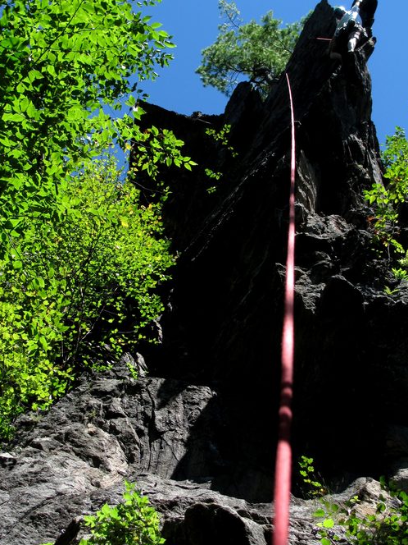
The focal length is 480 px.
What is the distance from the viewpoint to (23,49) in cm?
568

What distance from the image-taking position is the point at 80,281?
52.0 feet

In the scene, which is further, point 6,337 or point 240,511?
point 6,337

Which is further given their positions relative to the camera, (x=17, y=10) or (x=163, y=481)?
(x=163, y=481)

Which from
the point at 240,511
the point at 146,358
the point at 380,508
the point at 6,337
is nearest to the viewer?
the point at 380,508

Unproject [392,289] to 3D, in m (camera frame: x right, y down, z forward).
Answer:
(5.77, 0.51, 14.64)

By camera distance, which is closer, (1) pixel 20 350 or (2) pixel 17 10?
(2) pixel 17 10

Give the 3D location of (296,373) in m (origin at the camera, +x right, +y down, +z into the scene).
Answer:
(2.74, 2.98, 14.22)

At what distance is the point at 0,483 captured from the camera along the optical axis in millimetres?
10441

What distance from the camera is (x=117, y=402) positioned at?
48.1 ft

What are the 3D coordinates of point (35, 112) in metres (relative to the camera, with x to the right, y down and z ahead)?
(-2.05, -1.94, 5.75)

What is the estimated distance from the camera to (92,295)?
16379 mm

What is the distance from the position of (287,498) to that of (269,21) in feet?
137

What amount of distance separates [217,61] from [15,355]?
34.1 m

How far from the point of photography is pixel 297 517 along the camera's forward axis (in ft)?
28.7

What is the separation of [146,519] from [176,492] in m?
3.32

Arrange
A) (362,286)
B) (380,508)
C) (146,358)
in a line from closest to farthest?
(380,508) → (362,286) → (146,358)

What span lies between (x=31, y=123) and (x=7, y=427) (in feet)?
30.1

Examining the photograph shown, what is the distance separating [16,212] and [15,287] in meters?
6.08

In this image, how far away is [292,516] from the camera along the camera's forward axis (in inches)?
352

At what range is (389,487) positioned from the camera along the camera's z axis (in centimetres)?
629

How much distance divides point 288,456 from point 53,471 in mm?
10425

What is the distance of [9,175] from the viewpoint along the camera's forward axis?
6.10m
